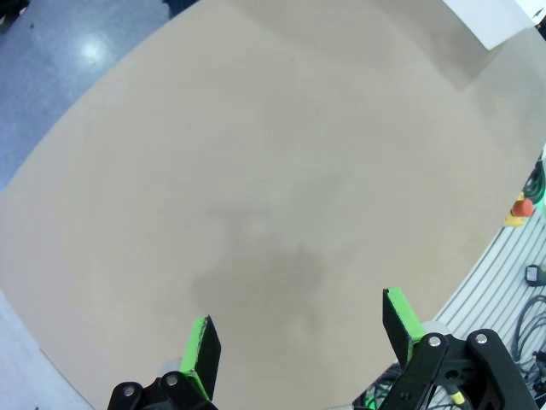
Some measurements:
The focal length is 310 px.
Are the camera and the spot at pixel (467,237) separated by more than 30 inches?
nope
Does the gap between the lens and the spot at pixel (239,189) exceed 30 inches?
nope
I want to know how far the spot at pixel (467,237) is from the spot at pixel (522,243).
12.8 inches
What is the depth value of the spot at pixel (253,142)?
15.6 inches
